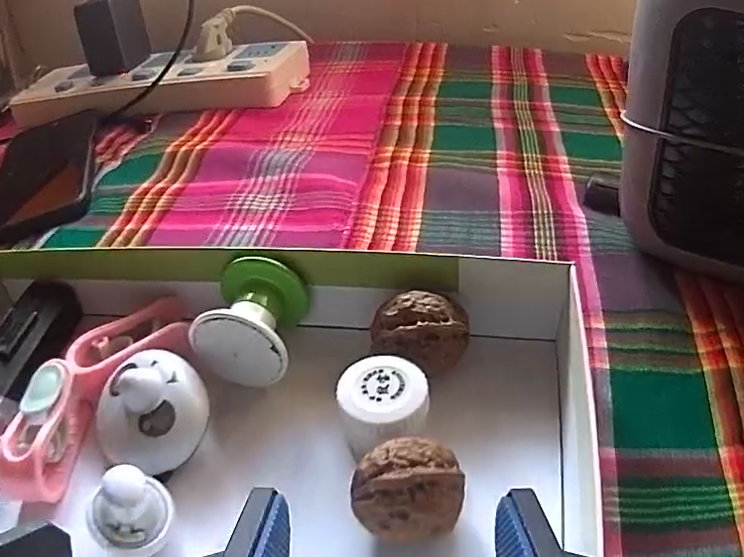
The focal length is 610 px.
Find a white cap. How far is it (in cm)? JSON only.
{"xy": [382, 395], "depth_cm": 17.4}
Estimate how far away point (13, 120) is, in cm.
44.9
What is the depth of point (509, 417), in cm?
18.8
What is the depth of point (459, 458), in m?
0.18
